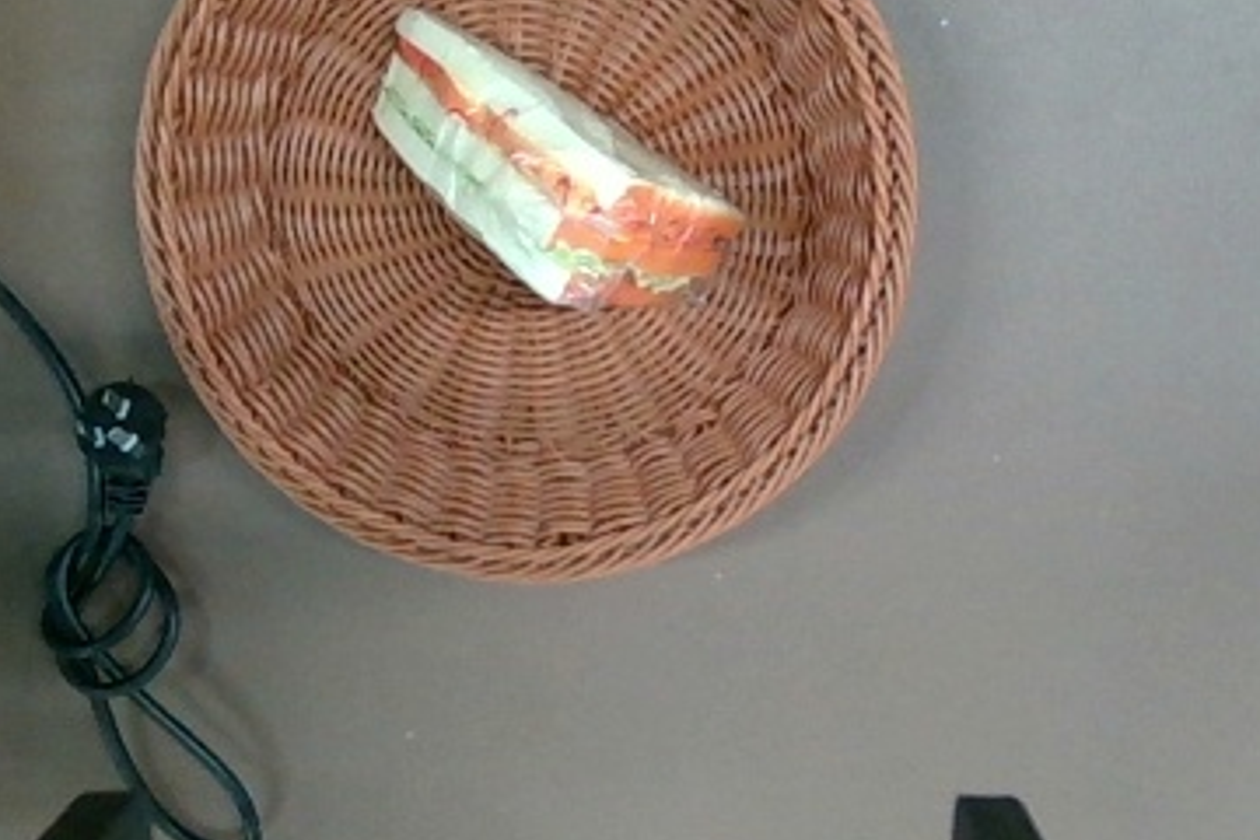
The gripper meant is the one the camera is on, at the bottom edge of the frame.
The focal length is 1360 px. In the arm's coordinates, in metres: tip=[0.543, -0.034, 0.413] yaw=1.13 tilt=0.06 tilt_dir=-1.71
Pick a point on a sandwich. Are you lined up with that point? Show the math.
Sandwich: at (551, 173)
Spot straight below the gripper: (685, 332)
Error right in the image ≈ -0.039 m
Error up in the image ≈ 0.068 m
Image right, in the arm's axes = (cos(yaw), sin(yaw)) = (cos(1.13), sin(1.13)) = (0.427, 0.904)
Image up, in the arm's axes = (-sin(yaw), cos(yaw)) = (-0.904, 0.427)
Move = error right × image right + error up × image up = -0.039 × (0.427, 0.904) + 0.068 × (-0.904, 0.427) = (-0.078, -0.006) m
New position = tip + move = (0.543, -0.034) + (-0.078, -0.006) = (0.465, -0.040) m
Distance to move = √((-0.078)² + (-0.006)²) = 0.078 m
Lined up (within 0.02 m)? 0.078 ≥ 0.02, so no
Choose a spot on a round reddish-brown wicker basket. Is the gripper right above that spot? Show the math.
Round reddish-brown wicker basket: at (288, 400)
Spot straight below the gripper: (685, 332)
Error right in the image ≈ -0.158 m
Error up in the image ≈ -0.025 m
Image right, in the arm's axes = (cos(yaw), sin(yaw)) = (cos(1.13), sin(1.13)) = (0.427, 0.904)
Image up, in the arm's axes = (-sin(yaw), cos(yaw)) = (-0.904, 0.427)
Move = error right × image right + error up × image up = -0.158 × (0.427, 0.904) + (-0.025) × (-0.904, 0.427) = (-0.045, -0.154) m
New position = tip + move = (0.543, -0.034) + (-0.045, -0.154) = (0.498, -0.188) m
Distance to move = √((-0.045)² + (-0.154)²) = 0.160 m
Lined up (within 0.02 m)? 0.160 ≥ 0.02, so no
